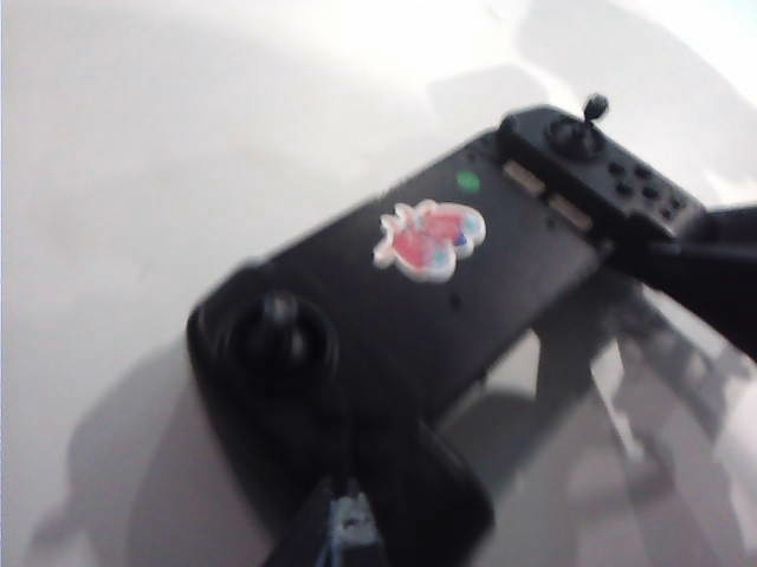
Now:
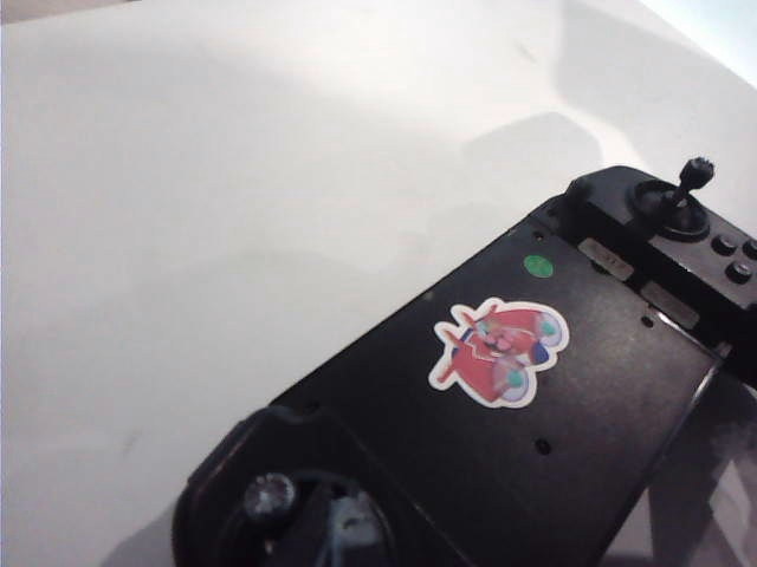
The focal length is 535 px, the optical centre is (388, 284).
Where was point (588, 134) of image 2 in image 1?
[537, 84]
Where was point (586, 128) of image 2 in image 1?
[536, 79]
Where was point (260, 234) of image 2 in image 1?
[246, 140]
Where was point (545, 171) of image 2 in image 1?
[494, 112]
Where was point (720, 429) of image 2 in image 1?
[610, 316]
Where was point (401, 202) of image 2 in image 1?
[365, 126]
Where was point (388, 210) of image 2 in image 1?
[353, 132]
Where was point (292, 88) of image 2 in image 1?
[280, 29]
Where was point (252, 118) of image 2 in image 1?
[245, 51]
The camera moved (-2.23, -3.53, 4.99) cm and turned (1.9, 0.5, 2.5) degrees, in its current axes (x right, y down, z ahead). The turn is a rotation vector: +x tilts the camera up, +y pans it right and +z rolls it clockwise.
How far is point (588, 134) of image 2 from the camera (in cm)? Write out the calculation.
Match in image 1: (537, 84)
Lens distortion: small
With the camera's turn undone = (537, 84) rotated by (-1.9, -0.5, -2.5) degrees = (522, 98)
Disparity in x = 522 - 588 = -66 px
Pixels from centre = 522 - 388 = 134 px
Depth = (focal length × move right - pixels from centre × move ahead) / disparity = (535 × (-2.23) - 134 × 4.99) / (-66) = (-1193.05 - 668.66) / (-66) = -1861.71 / (-66) = 28.2 cm
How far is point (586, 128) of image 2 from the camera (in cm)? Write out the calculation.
Match in image 1: (536, 79)
Lens distortion: small
With the camera's turn undone = (536, 79) rotated by (-1.9, -0.5, -2.5) degrees = (521, 94)
Disparity in x = 521 - 586 = -65 px
Pixels from centre = 521 - 388 = 133 px
Depth = (focal length × move right - pixels from centre × move ahead) / disparity = (535 × (-2.23) - 133 × 4.99) / (-65) = (-1193.05 - 663.67) / (-65) = -1856.72 / (-65) = 28.6 cm
